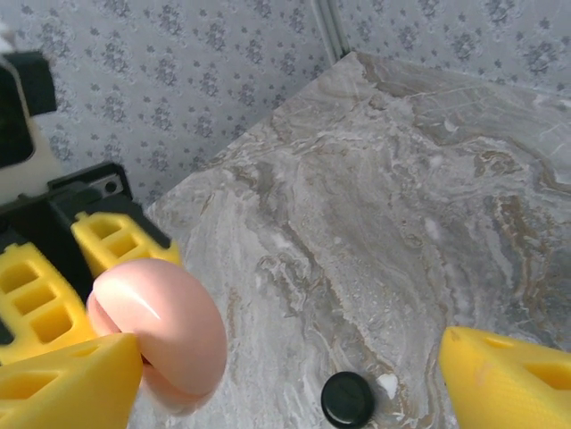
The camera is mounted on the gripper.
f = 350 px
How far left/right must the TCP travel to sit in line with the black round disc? Right: 5.4 cm.
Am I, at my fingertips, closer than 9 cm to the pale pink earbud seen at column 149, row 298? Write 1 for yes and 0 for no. 1
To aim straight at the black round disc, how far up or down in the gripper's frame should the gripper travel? Down: 20.8 cm.
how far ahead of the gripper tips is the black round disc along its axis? Approximately 13.9 cm.
